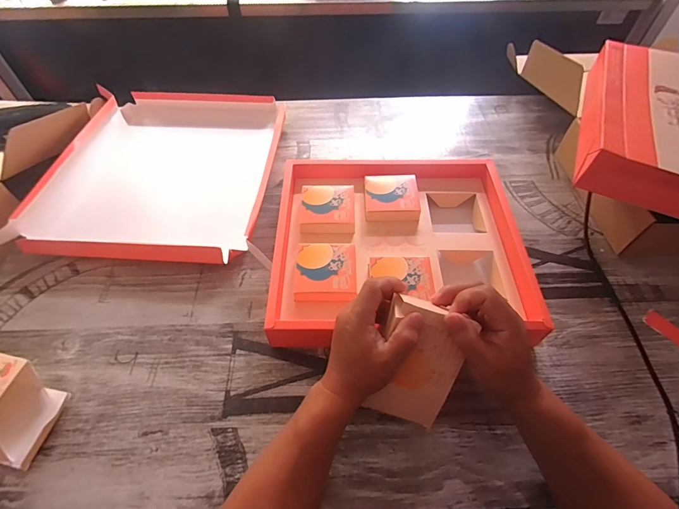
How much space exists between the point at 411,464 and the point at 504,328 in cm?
19.5

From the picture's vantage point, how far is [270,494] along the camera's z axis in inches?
13.34

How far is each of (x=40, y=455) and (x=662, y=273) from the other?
0.890 metres

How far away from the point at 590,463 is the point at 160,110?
38.26 inches

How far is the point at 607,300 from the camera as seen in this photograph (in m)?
0.543

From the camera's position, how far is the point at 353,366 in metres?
0.368

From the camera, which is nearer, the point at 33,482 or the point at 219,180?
the point at 33,482

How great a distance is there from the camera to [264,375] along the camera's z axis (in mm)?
479

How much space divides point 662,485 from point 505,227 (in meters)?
0.352

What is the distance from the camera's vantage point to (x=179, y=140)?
2.529 ft

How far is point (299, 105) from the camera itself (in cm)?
85.4

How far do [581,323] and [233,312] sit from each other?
0.500m

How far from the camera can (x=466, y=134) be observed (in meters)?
0.766

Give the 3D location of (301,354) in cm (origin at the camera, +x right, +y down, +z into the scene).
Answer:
(-5.0, 13.3, 48.5)

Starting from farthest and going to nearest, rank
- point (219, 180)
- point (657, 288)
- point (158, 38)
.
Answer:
point (158, 38)
point (219, 180)
point (657, 288)

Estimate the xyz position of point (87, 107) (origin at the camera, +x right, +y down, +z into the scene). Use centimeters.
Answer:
(-52.1, -30.5, 75.5)

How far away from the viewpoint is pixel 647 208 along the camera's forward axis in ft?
1.746

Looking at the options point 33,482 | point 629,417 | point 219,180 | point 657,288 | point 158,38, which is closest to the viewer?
point 33,482

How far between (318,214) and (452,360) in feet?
0.979

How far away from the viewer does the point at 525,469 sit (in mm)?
415

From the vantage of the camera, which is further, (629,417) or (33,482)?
(629,417)

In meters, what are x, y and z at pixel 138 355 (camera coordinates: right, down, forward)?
(-0.272, 0.137, 0.496)

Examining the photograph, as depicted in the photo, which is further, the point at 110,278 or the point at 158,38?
the point at 158,38
